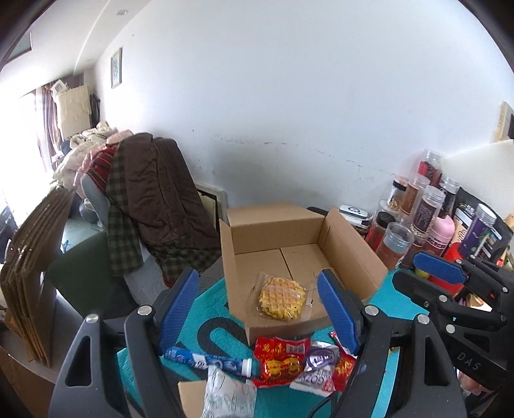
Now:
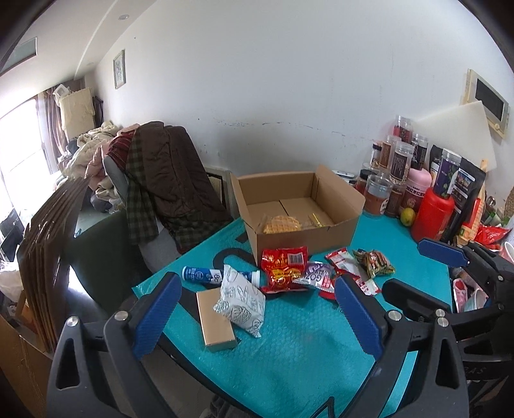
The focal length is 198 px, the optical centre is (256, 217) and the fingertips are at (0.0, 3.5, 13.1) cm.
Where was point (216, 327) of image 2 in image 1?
out of view
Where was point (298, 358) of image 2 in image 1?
out of view
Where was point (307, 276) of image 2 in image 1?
[307, 376]
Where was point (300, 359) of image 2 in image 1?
out of view
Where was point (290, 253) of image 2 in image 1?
[289, 344]
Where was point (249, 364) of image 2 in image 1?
out of view
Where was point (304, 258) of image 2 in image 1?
[306, 347]
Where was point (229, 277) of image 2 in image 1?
[214, 382]
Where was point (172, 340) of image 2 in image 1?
out of view
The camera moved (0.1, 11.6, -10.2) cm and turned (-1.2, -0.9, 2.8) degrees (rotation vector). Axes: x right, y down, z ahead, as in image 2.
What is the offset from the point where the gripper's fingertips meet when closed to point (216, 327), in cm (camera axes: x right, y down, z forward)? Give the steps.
In image 1: out of view, so can't triangulate
Estimated depth ≈ 25.1 cm
Right of the camera ≈ -5.8 cm
Down from the camera ≈ 16.0 cm
From the fingertips = (right, down, depth) - fingertips = (-5.8, 16.0, 25.1) - (0.0, 3.5, 13.1) = (-5.8, 12.5, 12.0) cm
Between the fingers? no
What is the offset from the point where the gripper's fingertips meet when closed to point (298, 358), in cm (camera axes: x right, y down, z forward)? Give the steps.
In image 1: out of view, so can't triangulate
Estimated depth ≈ 23.9 cm
Right of the camera ≈ 6.4 cm
Down from the camera ≈ 21.3 cm
From the fingertips = (right, down, depth) - fingertips = (6.4, 21.3, 23.9) - (0.0, 3.5, 13.1) = (6.4, 17.8, 10.8) cm
Between the fingers? no
